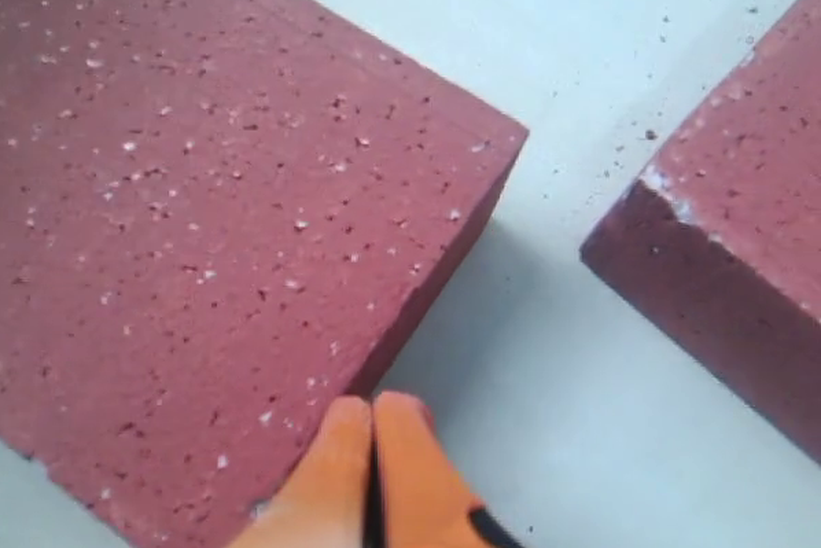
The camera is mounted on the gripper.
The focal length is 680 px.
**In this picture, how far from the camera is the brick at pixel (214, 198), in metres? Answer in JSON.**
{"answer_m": 0.141}

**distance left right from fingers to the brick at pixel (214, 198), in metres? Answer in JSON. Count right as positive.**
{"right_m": -0.034}

